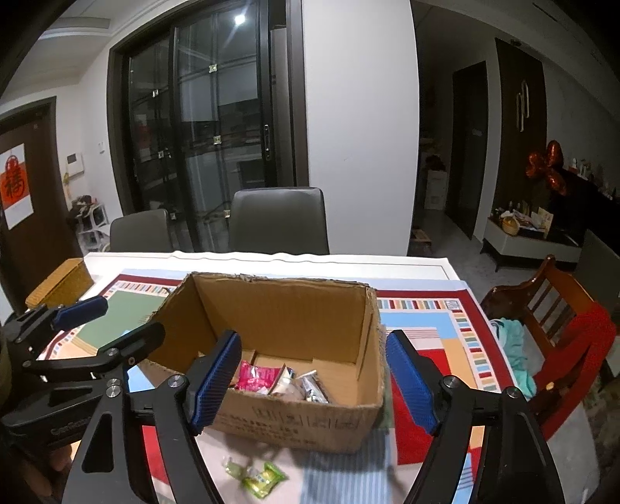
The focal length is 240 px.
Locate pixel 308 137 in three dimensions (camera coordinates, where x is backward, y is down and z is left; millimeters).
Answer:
(-1100, -666, 28)

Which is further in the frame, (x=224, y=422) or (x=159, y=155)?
(x=159, y=155)

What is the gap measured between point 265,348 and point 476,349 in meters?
0.346

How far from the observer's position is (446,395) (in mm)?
67

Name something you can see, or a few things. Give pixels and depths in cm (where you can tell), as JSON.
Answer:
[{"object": "woven basket box", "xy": [62, 285]}, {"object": "wooden chair", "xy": [558, 329]}, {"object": "open cardboard box", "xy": [298, 423], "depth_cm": 15.7}]

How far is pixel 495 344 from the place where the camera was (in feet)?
1.040

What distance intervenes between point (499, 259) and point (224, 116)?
2.462 metres

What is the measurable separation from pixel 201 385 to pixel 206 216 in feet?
5.584

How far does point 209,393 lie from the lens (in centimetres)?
7.4

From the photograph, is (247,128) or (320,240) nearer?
(320,240)

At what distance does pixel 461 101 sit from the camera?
6.743ft

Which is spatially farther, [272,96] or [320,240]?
[272,96]

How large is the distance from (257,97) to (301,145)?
421 millimetres

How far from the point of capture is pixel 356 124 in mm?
1035

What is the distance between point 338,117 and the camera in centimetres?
102.7

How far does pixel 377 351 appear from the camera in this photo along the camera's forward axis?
0.180 meters

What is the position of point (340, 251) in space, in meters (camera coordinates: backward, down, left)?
(-1.432, -0.095, -0.161)

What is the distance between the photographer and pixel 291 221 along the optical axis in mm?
847
